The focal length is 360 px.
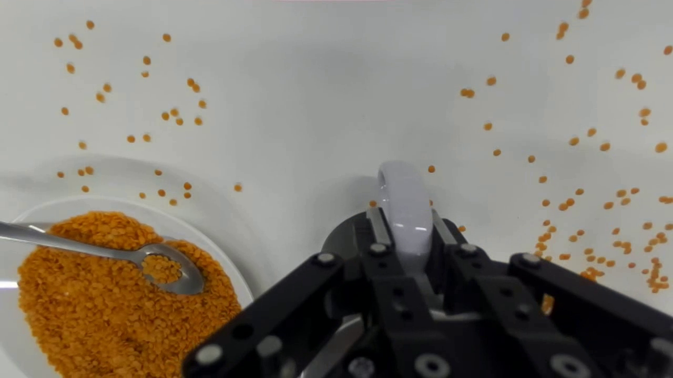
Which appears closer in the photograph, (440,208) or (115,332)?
(440,208)

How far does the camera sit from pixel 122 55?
20.2cm

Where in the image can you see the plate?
[10, 321]

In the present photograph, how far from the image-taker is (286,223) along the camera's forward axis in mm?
232

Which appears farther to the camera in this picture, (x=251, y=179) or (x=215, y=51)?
(x=251, y=179)

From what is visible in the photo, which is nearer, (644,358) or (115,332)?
(644,358)

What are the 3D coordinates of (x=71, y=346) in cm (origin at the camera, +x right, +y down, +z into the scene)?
(-18.6, 11.4, 25.8)

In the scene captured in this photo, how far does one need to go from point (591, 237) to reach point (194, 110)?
255mm

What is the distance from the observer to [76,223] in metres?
0.23

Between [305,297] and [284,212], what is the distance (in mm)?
133

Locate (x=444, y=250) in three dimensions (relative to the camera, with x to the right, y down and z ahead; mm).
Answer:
(41, 22, 130)

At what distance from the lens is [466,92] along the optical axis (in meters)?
0.20

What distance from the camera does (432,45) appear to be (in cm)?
19.4

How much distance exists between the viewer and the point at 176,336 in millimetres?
252

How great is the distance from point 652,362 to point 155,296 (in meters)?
0.25

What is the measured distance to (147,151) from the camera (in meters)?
0.22

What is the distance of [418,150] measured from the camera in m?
0.21

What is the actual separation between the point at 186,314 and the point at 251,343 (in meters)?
0.19
